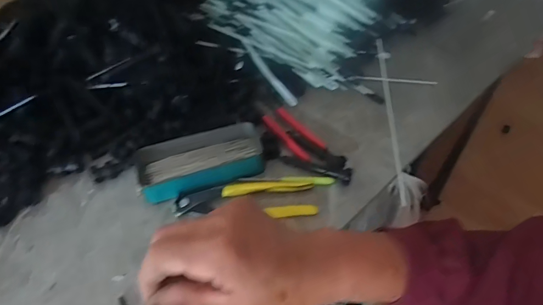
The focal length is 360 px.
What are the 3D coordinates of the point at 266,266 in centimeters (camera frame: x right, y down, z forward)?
(-0.3, 6.9, 21.9)

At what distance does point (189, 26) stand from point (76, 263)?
1.183 feet

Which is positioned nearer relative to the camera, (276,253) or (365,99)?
(276,253)

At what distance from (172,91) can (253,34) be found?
0.533 ft

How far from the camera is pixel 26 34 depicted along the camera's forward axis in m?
0.52

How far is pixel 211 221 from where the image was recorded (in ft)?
0.77

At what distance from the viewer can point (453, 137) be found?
109.8cm

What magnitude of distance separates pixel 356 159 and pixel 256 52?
0.23 metres

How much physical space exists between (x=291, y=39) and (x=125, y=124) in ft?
0.90

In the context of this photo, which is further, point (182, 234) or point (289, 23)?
point (289, 23)

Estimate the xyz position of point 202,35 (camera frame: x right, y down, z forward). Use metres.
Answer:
(-0.105, -0.180, 0.555)

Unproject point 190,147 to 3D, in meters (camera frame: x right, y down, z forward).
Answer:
(-0.102, -0.006, 0.457)

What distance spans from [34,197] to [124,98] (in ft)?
0.55

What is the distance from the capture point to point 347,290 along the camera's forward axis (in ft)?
0.78

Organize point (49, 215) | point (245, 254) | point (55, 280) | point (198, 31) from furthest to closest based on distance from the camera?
1. point (198, 31)
2. point (49, 215)
3. point (55, 280)
4. point (245, 254)

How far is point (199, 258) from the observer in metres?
0.21

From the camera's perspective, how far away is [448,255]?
248mm

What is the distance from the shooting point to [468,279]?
0.24 metres

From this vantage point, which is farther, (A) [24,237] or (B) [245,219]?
(A) [24,237]

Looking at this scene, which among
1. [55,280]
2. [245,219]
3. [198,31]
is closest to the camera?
[245,219]

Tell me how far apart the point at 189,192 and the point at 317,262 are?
0.23 meters

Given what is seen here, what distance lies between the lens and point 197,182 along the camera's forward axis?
1.445 ft

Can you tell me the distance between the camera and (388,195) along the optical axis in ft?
2.69
